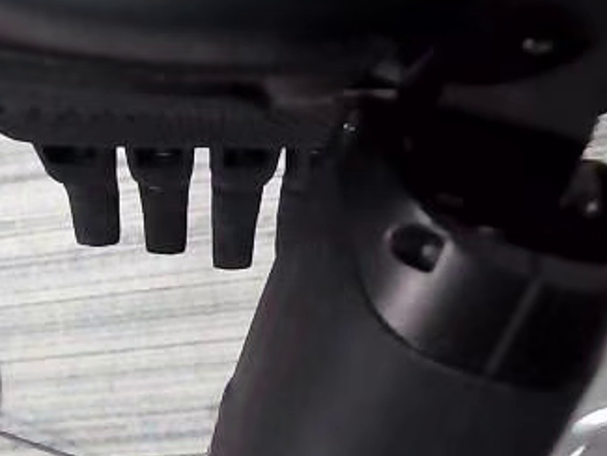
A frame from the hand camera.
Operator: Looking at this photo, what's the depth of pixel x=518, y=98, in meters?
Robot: It's roughly 0.097 meters from the lens.
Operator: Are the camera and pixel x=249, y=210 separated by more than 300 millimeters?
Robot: no
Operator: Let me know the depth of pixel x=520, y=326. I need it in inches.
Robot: It's roughly 3.5 inches from the lens.
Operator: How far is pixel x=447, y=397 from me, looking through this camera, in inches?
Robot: Its depth is about 3.6 inches.
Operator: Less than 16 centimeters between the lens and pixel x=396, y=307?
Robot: yes
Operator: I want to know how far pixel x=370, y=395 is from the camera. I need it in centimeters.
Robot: Close to 9.4 centimeters.
